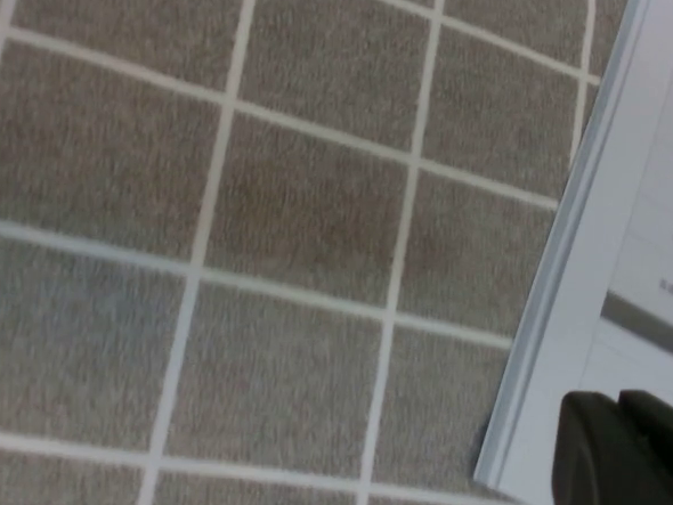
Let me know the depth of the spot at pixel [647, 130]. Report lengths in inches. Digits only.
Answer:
9.6
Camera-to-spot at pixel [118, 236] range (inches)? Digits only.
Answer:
6.7
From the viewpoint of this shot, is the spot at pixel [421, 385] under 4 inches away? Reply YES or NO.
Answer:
NO
